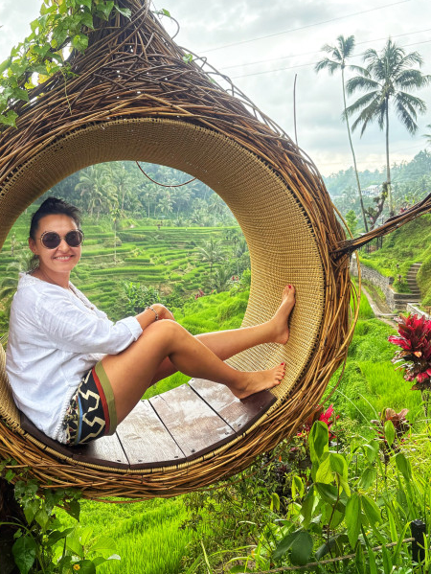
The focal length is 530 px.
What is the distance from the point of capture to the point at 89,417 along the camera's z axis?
1575mm

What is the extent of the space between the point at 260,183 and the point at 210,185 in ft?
1.18

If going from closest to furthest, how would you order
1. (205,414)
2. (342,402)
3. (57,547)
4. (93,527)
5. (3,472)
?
(3,472) < (205,414) < (57,547) < (93,527) < (342,402)

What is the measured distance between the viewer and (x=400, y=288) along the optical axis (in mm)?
11688

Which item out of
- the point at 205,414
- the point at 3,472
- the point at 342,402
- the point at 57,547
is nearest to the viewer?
the point at 3,472

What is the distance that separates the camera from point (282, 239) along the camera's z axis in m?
1.88

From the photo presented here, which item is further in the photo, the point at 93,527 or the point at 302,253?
the point at 93,527

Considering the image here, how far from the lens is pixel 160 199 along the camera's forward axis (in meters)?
21.1

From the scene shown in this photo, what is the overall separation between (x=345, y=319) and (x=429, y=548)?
730 mm

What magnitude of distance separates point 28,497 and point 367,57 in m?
26.4

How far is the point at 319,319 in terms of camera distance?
167 centimetres

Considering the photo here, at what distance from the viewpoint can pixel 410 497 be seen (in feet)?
5.86

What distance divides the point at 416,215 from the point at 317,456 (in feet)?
2.44

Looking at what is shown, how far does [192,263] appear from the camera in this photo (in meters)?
14.9

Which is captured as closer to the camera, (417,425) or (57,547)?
(57,547)

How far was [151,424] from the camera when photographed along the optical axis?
2026 millimetres

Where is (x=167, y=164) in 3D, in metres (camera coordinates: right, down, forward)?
(-0.18, -0.47, 2.01)

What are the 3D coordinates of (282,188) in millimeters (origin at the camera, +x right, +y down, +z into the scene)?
(206, -307, 1640)

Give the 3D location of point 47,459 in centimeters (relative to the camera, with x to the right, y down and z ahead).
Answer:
(-45, 47, 143)

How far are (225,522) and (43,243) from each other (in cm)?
205

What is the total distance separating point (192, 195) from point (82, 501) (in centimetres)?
1846

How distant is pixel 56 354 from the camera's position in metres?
1.63

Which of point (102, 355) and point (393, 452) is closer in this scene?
point (102, 355)
